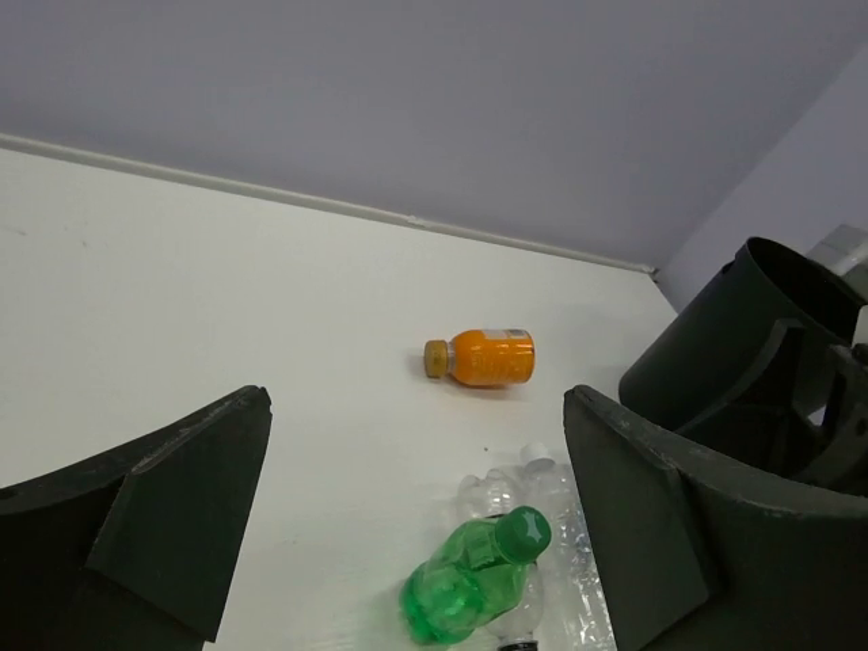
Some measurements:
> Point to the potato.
can't see any potato
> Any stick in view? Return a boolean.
false
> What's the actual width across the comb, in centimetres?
not found
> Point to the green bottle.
[475, 577]
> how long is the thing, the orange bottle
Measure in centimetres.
12.3
